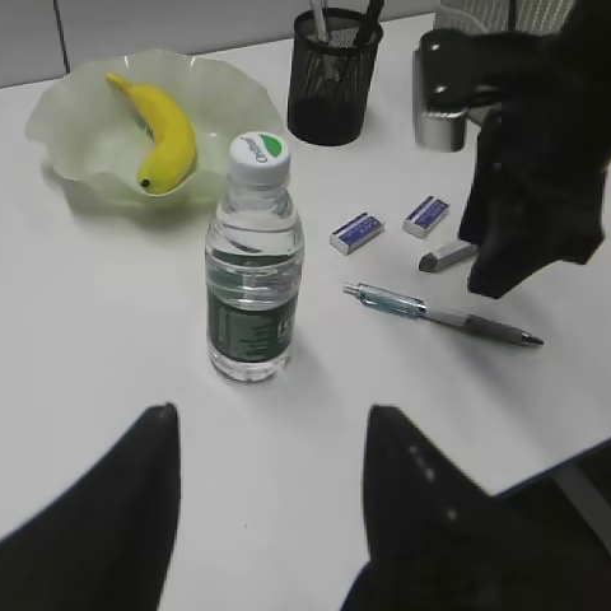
Coming at the banana from the side opposite the eraser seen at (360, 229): is that the right or left in the camera image? Answer in JSON.
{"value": "left"}
Which side edge of the image, left or right, would the banana reach first if pushed sideways along the shortest route out? Answer in JSON.
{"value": "left"}
